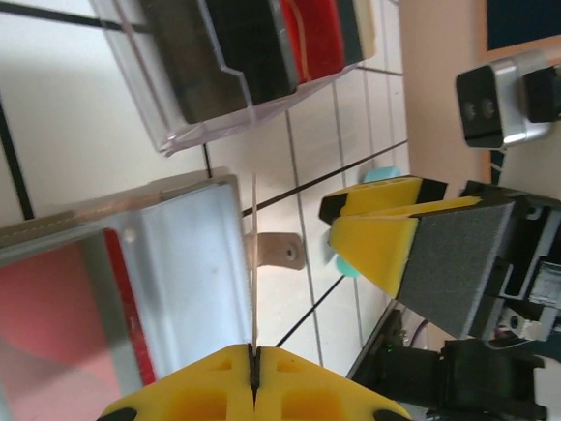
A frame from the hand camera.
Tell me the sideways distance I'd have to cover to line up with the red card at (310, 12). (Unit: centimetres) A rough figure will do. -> 3 cm to the right
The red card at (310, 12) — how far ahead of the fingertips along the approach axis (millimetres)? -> 140 mm
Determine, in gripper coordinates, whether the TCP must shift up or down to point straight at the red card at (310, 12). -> up
